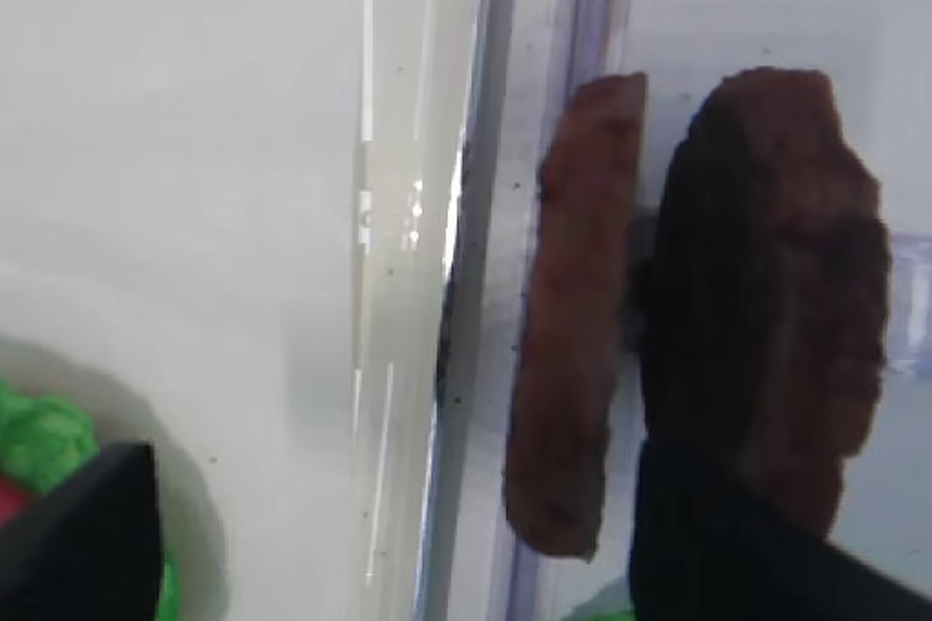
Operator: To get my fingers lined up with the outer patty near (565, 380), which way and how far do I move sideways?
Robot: Around 25 mm right.
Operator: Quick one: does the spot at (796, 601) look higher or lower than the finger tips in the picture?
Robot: In the picture, the spot at (796, 601) appears lower than the finger tips.
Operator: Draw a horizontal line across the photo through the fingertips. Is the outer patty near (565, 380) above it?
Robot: Yes.
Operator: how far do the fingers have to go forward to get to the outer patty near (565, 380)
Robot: 11 mm or so.
